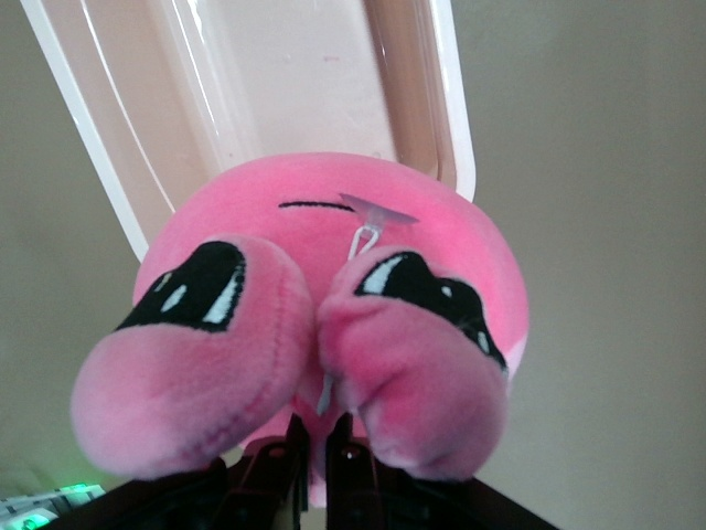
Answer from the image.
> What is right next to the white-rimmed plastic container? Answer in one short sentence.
The pink plush toy is next to the container.
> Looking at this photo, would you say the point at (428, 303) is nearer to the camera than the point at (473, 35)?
Yes.
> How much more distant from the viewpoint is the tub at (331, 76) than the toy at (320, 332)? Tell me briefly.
I'd say 27.6cm.
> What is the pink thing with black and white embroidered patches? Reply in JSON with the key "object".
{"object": "plush toy"}
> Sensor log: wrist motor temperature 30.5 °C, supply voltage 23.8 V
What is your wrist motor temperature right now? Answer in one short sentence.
My wrist motor temperature is 30.5 °C.
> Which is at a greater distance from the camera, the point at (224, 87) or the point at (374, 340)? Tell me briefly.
The point at (224, 87) is more distant.
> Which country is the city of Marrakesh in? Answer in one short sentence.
Marrakesh is in Morocco.
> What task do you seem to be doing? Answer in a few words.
Picking up a plush toy
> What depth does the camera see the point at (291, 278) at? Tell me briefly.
About 10.4cm.
